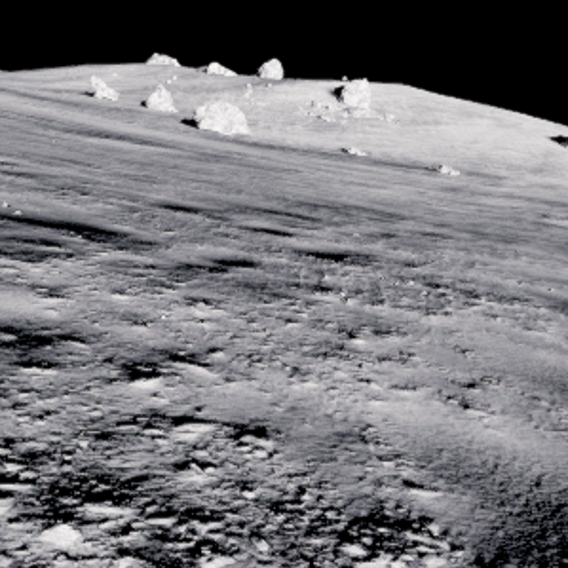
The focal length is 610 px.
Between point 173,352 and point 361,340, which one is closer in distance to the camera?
point 173,352

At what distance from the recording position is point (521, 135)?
69.2 metres

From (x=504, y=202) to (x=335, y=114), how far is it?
41.8 m

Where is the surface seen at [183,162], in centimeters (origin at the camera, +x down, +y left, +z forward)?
(-305, 259, 1530)

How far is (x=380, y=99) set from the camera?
7210 centimetres

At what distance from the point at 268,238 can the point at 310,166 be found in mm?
19939

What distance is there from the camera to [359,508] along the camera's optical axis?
63.4 inches

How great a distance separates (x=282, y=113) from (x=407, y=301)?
196 feet

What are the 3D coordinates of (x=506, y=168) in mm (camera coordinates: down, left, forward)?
(-9662, -18473, 53609)

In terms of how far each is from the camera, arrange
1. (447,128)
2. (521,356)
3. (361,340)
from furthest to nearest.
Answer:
(447,128), (521,356), (361,340)

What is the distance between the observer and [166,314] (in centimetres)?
292

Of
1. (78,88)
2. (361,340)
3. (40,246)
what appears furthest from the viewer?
(78,88)

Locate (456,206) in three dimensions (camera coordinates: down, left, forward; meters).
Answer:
(-2.22, -4.92, 18.25)

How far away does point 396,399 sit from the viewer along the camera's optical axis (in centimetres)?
243

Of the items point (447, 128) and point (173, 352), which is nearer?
point (173, 352)

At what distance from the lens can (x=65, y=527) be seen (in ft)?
4.19

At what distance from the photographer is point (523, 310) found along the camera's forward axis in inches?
189

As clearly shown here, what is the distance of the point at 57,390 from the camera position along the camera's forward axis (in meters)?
1.91

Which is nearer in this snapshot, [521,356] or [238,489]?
[238,489]

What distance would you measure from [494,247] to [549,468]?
748cm

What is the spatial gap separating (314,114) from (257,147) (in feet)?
93.4

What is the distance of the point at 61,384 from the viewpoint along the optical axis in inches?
77.0

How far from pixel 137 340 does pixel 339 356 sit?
927mm
